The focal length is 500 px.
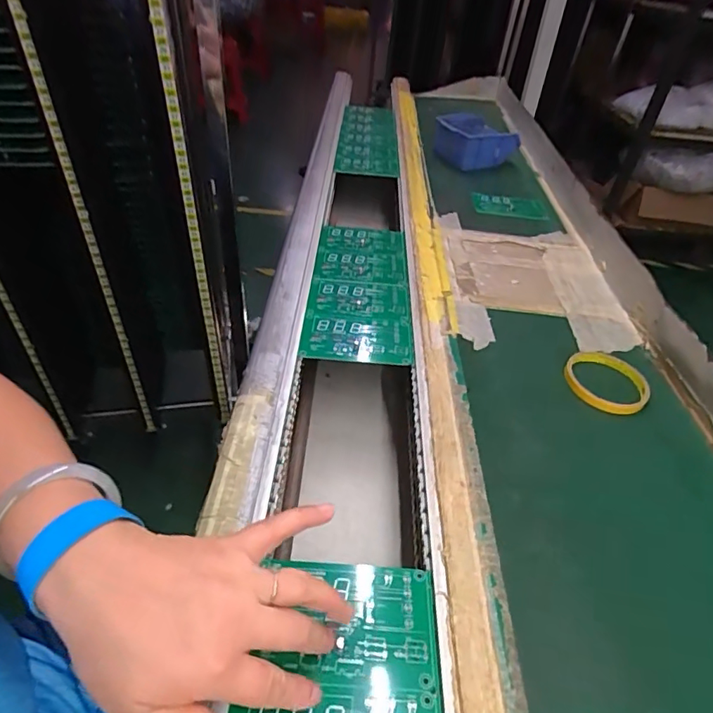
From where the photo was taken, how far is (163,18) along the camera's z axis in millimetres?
665

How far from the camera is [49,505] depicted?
287 mm

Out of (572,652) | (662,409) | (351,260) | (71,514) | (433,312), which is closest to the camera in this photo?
(71,514)

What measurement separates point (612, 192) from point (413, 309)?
2.178 m

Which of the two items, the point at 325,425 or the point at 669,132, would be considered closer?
the point at 325,425

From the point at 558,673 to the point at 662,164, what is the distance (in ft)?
7.989

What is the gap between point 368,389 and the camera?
2.130 ft

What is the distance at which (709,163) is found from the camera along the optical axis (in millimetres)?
2164

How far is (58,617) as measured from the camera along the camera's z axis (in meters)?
0.241

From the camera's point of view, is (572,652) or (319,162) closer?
(572,652)

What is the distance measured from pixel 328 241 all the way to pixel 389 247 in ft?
0.306

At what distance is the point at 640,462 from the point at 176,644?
0.403 m

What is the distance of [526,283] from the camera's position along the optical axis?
2.241 feet

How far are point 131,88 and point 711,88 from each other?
2247mm

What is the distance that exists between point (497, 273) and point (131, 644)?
1.985ft

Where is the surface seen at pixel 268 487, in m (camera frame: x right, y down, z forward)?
(-0.071, 0.105, 0.398)

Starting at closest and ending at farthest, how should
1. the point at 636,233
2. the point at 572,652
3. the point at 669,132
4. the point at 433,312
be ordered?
the point at 572,652 < the point at 433,312 < the point at 669,132 < the point at 636,233

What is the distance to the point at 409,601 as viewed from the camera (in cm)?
34.3

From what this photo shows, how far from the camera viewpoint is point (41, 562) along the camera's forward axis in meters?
0.251

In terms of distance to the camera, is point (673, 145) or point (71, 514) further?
point (673, 145)

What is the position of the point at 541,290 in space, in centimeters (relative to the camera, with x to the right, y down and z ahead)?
(24.8, -8.9, 66.8)

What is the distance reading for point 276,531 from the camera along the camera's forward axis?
0.951 ft

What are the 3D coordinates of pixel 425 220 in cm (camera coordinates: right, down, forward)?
(11.1, -21.8, 80.0)
